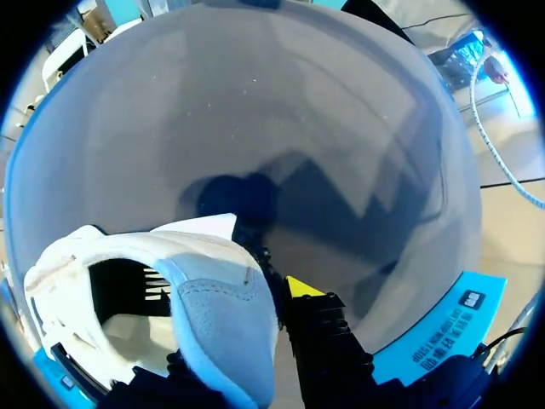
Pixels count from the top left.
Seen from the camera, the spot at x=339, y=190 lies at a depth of fifteen centimetres.
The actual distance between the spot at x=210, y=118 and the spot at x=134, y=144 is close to eight centimetres.
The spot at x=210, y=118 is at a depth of fourteen centimetres.
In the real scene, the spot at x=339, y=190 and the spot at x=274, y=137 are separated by seven centimetres, point to point.
